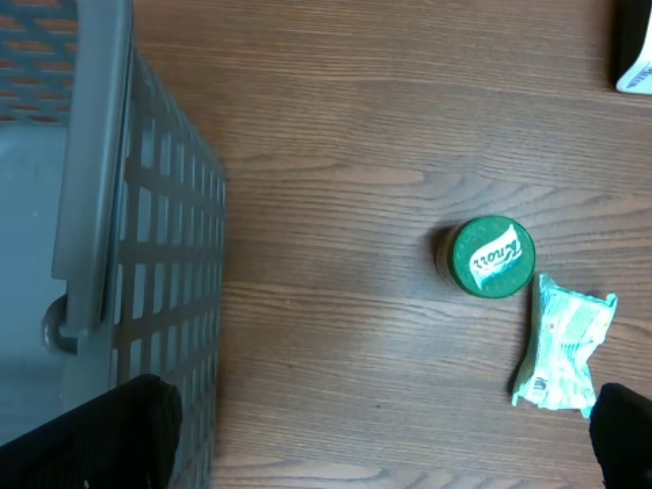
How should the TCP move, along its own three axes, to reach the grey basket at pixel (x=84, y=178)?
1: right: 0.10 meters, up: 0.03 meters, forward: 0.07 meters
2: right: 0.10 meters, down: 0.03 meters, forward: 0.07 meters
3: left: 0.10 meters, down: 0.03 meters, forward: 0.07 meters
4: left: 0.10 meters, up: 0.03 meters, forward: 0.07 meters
4

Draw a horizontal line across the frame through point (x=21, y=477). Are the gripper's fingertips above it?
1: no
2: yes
2

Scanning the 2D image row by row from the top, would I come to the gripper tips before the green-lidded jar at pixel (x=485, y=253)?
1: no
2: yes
1

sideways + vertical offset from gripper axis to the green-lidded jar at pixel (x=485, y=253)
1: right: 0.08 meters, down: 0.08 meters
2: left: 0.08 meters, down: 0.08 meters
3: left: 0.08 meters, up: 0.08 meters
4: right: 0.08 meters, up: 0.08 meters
1

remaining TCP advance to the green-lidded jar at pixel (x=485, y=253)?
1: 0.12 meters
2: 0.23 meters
2

